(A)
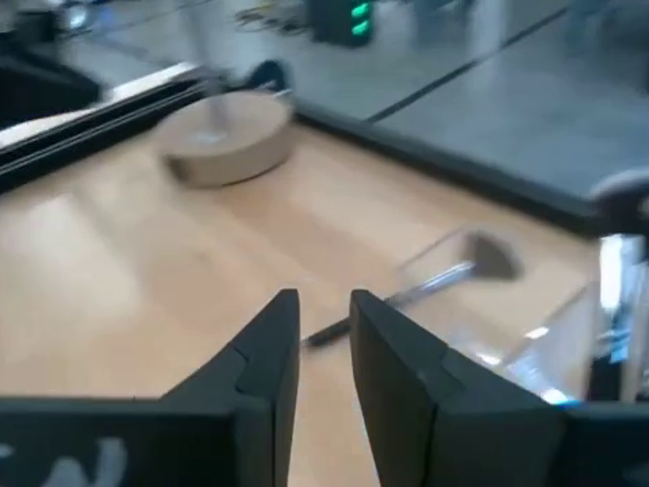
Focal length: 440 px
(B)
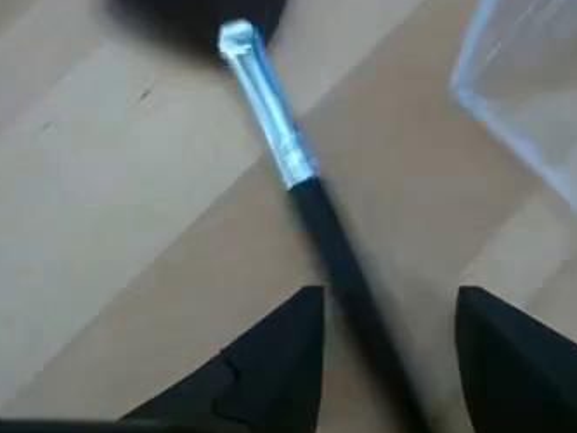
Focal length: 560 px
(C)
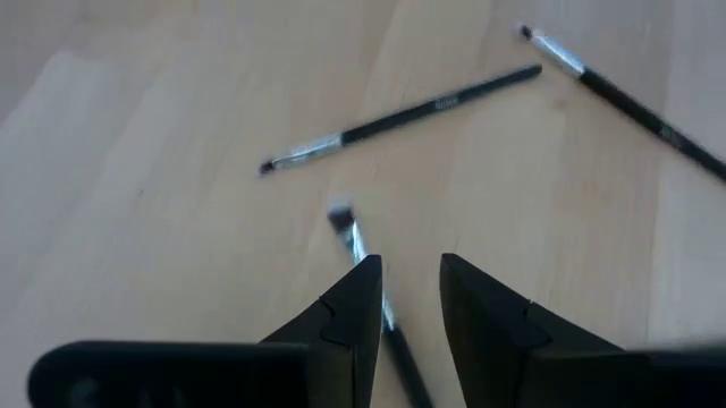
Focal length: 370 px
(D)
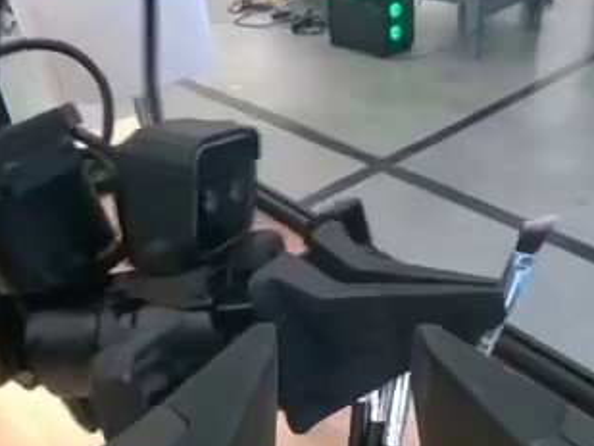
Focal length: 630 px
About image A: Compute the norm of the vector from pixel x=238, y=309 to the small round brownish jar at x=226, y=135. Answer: 8 inches
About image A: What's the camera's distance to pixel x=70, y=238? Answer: 14 inches
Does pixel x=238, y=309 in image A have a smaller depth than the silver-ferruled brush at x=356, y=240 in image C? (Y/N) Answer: N
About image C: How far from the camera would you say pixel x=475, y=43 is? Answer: 7 inches
